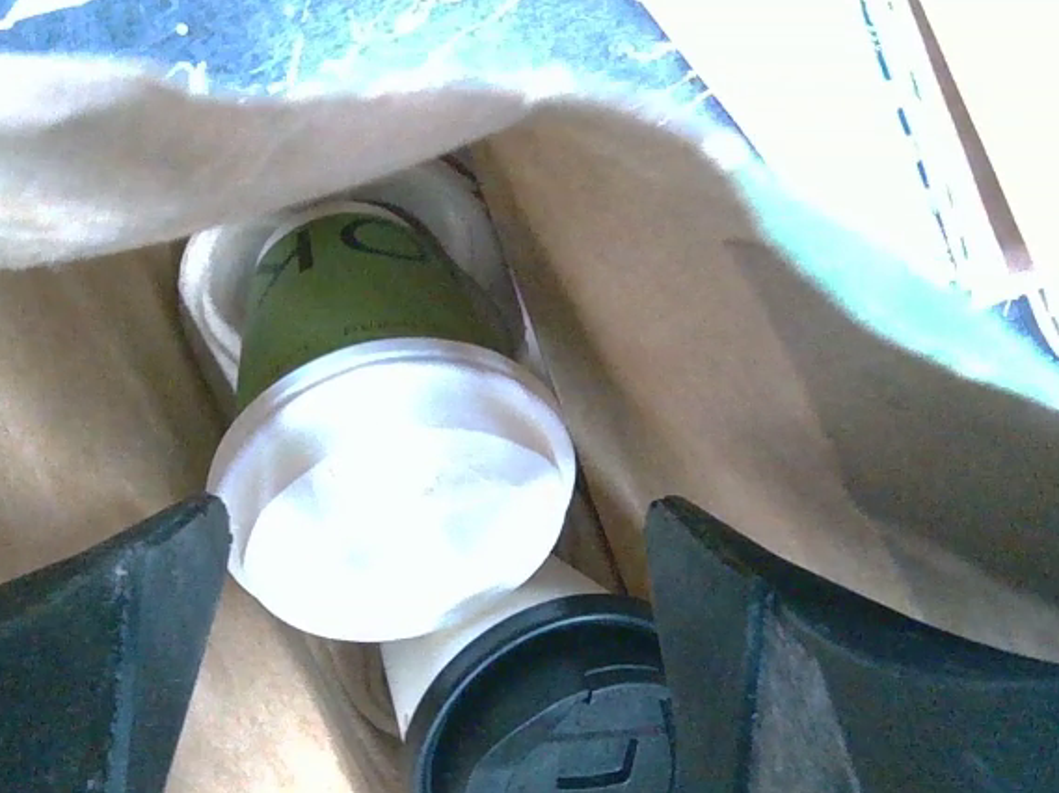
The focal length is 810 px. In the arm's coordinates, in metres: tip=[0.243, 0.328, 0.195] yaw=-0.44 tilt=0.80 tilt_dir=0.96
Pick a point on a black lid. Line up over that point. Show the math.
Black lid: pixel (540, 734)
Spot straight below the gripper: (414, 486)
Error right in the image: about 0.031 m
Error up in the image: about -0.064 m
Image right, in the arm's axes = (cos(yaw), sin(yaw)) = (cos(-0.44), sin(-0.44)) = (0.905, -0.426)
Image up, in the arm's axes = (-sin(yaw), cos(yaw)) = (0.426, 0.905)
Move = error right * image right + error up * image up = 0.031 * (0.905, -0.426) + (-0.064) * (0.426, 0.905) = (0.001, -0.071) m
New position = tip + move = (0.243, 0.328) + (0.001, -0.071) = (0.244, 0.257) m
Distance to move = sqrt(0.001^2 + (-0.071)^2) = 0.071 m
Already lined up (within 0.02 m)? 0.071 >= 0.02, so no
